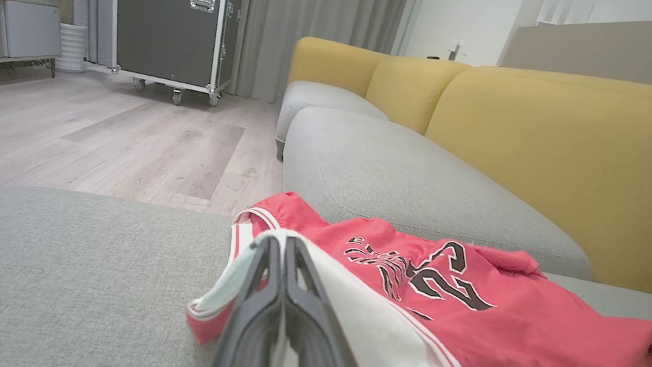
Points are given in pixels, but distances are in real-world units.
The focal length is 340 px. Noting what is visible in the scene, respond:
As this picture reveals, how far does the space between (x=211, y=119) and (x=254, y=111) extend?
1.968 feet

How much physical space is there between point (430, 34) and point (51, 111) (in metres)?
2.490

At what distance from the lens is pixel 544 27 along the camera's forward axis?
1579mm

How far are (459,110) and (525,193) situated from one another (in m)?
0.561

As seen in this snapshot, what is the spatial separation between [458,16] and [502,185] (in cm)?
166.0

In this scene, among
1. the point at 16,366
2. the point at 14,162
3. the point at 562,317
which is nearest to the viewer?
the point at 16,366

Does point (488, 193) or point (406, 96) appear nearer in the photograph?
point (488, 193)

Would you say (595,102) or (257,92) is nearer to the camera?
(595,102)

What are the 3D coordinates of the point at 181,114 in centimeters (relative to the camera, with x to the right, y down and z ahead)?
(-94.7, -45.5, 216.5)

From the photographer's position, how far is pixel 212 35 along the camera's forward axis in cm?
224.7

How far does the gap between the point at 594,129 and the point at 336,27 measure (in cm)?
289.6

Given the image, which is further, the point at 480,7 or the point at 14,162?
the point at 480,7

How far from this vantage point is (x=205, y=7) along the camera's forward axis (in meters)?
2.184

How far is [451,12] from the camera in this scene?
2398mm

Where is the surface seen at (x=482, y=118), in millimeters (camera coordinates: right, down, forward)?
(534, -221, 1267)

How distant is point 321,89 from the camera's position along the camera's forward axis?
87.01 inches

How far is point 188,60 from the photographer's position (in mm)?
2273

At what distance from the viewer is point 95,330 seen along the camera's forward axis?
0.177 metres

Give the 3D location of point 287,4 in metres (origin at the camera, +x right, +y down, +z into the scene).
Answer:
(-0.361, -1.630, 3.226)

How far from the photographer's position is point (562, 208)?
2.773ft

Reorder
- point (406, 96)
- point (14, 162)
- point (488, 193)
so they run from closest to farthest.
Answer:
point (488, 193)
point (14, 162)
point (406, 96)

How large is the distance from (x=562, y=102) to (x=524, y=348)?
35.83 inches

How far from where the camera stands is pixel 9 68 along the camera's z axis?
217.6cm
